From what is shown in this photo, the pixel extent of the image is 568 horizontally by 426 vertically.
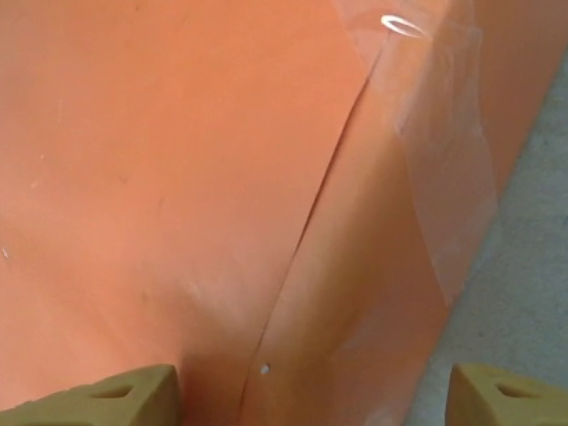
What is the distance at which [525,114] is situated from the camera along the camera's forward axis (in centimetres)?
11.8

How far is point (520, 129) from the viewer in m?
0.120

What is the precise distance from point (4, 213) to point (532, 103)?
12.3cm

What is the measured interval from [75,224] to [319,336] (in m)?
0.060

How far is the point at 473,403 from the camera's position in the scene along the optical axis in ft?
0.262

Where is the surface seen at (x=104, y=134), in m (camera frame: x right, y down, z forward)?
(-0.036, -0.016, 0.110)

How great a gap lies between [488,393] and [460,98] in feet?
0.147

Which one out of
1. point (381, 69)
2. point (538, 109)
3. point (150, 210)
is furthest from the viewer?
point (538, 109)

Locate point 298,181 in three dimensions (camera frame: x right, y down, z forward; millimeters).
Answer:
(2, -5, 82)

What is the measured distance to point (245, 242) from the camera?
0.086m

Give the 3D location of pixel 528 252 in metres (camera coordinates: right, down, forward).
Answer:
(0.059, 0.010, 0.130)

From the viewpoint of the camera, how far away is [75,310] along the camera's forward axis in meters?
0.113

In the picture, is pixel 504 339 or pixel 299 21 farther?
pixel 504 339

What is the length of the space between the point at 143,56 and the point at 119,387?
60 millimetres

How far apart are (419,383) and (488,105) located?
0.255 ft

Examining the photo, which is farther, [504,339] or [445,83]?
[504,339]

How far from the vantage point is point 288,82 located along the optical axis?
0.086m

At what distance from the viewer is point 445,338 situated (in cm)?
13.9

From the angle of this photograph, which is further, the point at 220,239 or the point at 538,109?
the point at 538,109

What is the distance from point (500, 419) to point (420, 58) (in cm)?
5.0

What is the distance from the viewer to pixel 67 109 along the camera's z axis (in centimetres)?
11.7

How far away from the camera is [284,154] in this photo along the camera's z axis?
8.5cm

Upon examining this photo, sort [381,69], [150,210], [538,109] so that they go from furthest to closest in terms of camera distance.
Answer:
[538,109], [150,210], [381,69]
